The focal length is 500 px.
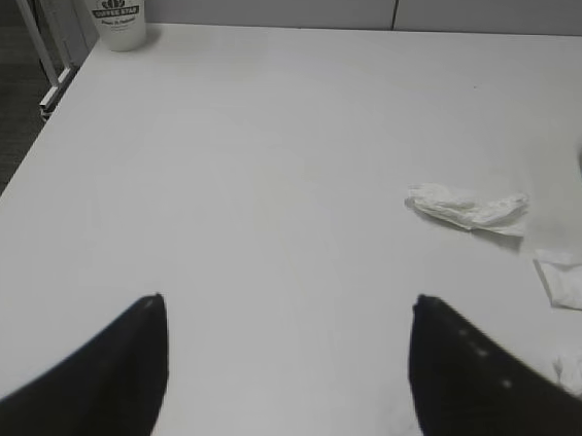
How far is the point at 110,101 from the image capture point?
56.7 centimetres

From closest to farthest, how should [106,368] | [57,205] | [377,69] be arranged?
[106,368] < [57,205] < [377,69]

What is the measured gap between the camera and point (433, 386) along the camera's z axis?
10.5cm

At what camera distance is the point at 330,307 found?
15.80 inches

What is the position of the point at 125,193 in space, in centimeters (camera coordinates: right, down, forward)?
(-15.6, -2.3, 47.3)

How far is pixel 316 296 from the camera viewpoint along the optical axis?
1.338 feet

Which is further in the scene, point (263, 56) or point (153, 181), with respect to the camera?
point (263, 56)

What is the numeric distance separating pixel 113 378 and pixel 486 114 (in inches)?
22.32

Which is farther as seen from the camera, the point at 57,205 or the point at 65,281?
the point at 57,205

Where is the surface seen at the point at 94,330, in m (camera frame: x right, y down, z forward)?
(-0.147, 0.084, 0.381)

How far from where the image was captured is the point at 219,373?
0.363 m

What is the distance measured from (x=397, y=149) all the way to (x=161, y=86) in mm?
283

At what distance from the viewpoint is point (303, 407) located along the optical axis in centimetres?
35.0

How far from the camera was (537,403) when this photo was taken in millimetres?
77

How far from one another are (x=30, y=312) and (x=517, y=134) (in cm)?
50.2

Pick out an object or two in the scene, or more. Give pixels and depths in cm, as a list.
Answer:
- white paper cup [116,6]: 58.8 cm

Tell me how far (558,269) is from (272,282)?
0.782 ft

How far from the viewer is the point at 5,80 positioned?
5.418ft
